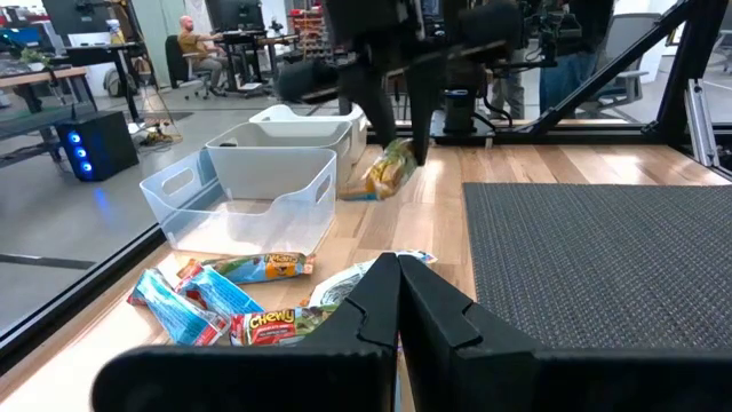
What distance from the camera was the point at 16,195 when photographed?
277.5cm

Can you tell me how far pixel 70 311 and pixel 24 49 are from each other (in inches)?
129.01

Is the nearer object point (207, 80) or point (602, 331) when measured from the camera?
point (602, 331)

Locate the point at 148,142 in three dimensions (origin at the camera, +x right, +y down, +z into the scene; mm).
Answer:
(-2178, -662, 3624)

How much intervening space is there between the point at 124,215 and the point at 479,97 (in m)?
2.429

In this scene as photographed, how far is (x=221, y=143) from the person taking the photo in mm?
568

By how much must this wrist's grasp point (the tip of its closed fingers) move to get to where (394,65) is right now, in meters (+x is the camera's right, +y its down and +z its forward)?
(0.008, -0.126, 0.165)

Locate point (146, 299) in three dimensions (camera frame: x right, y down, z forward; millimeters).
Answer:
(-195, 79, 323)

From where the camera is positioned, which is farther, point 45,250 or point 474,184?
point 45,250

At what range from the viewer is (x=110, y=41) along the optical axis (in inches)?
122.59

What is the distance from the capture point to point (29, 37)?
9.467 ft

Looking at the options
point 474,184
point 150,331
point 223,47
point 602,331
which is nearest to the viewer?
point 602,331

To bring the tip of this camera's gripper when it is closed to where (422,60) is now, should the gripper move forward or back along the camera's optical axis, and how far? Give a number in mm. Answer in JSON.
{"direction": "forward", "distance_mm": 163}

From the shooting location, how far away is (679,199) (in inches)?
18.21

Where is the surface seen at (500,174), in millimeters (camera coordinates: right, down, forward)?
(205, -55, 576)

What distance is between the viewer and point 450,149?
70.0 cm

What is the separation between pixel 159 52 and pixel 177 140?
1.564m

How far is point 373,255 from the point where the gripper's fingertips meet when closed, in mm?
293

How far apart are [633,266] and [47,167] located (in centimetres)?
432.9

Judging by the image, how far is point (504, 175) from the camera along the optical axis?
1.870 feet

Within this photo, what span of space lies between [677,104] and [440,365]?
0.749m

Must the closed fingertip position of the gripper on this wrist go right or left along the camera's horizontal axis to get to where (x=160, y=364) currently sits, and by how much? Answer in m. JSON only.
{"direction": "left", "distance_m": 0.030}

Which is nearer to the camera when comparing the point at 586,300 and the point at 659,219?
the point at 586,300

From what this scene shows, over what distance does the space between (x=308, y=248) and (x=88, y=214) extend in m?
2.640

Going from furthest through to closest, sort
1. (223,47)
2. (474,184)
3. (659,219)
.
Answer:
(223,47) > (474,184) > (659,219)

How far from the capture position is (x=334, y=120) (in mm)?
611

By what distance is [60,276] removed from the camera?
1791mm
